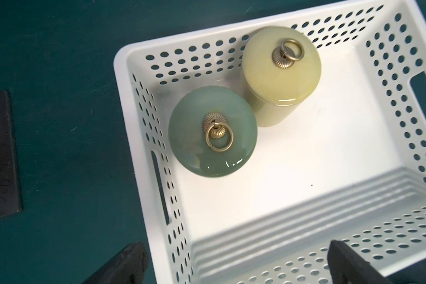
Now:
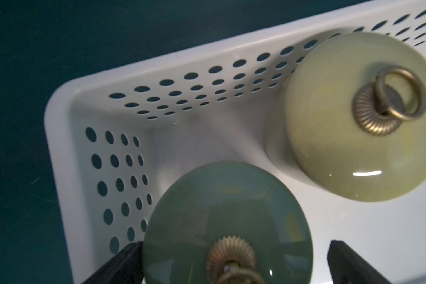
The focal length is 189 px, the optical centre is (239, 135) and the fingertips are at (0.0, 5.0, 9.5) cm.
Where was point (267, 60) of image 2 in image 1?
[234, 43]
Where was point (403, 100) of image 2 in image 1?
[294, 53]
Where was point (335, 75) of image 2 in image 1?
[264, 43]
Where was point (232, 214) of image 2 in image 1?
[214, 104]
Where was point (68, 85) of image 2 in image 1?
[126, 47]
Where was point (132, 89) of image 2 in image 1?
[159, 53]
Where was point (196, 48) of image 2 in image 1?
[195, 31]
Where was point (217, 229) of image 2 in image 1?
[207, 110]
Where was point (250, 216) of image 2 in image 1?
[225, 105]
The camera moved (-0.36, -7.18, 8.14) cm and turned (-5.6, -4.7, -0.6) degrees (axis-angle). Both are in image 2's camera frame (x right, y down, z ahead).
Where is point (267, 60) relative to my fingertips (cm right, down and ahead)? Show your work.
Match in image 1: (234, 43)
Lens distortion: small, but non-square pixels can throw off triangulation
Estimated depth ~ 11.9 cm
Right of the camera ~ 1.8 cm
Down from the camera ~ -4.4 cm
Offset = (right, down, depth) - fingertips = (1.8, -4.4, 11.9) - (0.0, 5.0, 9.5) = (1.8, -9.4, 2.4) cm
Would the fingertips close on that exact spot? no
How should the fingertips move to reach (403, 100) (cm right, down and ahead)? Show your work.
Match in image 1: (294, 53)
Lens distortion: small
Without the rotation = (294, 53) rotated by (5.6, 4.7, 0.6) degrees = (316, 28)
Shift in x = 316 - 403 = -87 px
Pixels from centre = 316 - 239 = 77 px
Depth = (focal length * move right - pixels from centre * move ahead) / shift = (189 * (-0.36) - 77 * 8.14) / (-87) = (-68.04 - 626.78) / (-87) = -694.82 / (-87) = 8.0 cm
Right of the camera = (x - centre x) * depth / focal length = (403 - 239) * 8.0 / 189 = 6.9 cm
Down from the camera = (y - centre y) * depth / focal length = (100 - 135) * 8.0 / 189 = -1.5 cm
Offset = (right, down, depth) - fingertips = (6.9, -1.5, 8.0) - (0.0, 5.0, 9.5) = (6.9, -6.5, -1.5) cm
Would the fingertips close on that exact spot? no
